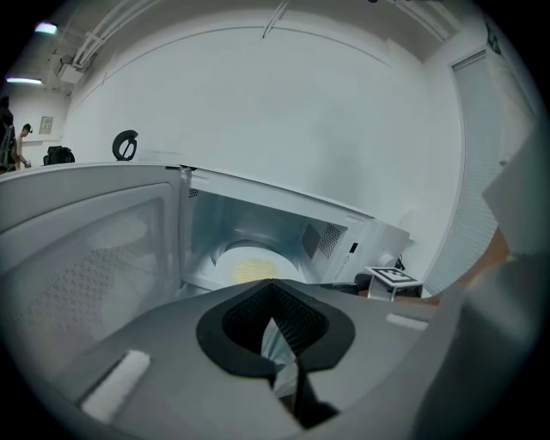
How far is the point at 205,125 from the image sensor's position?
0.589 metres

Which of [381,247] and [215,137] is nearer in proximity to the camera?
[381,247]

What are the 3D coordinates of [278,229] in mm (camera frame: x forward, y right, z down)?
(482, 14, 39)

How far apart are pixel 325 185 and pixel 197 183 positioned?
0.644m

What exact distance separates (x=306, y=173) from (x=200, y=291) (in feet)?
2.176

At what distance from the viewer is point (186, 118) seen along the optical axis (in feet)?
1.874

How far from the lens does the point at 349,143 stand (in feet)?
1.942

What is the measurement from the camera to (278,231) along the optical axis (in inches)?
19.01

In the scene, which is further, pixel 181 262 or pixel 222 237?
pixel 222 237

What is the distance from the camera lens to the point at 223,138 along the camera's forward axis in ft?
2.015

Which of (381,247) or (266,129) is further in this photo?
(266,129)

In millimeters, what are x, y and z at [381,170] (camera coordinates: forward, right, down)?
(621, 638, -287)

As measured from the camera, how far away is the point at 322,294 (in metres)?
0.078

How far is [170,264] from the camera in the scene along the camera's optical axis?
0.174 metres

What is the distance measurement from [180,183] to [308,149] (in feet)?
2.075

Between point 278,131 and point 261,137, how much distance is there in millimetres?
89

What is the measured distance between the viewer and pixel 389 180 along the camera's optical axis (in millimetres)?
633
